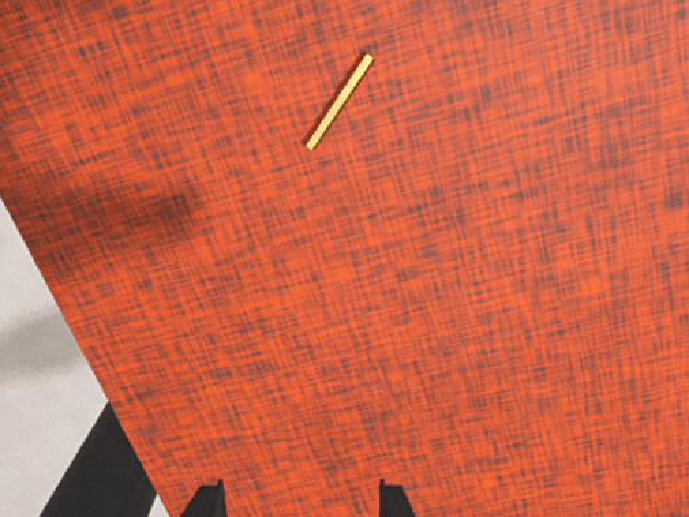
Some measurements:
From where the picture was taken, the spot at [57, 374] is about 113.5 cm away.
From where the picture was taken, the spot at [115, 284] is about 35.6 cm away.
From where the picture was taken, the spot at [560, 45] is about 30.1 cm away.
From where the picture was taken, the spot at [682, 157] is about 32.0 cm away.
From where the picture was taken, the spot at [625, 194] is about 32.9 cm away.
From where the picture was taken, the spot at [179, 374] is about 37.9 cm away.
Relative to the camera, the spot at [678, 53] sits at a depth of 30.1 cm.
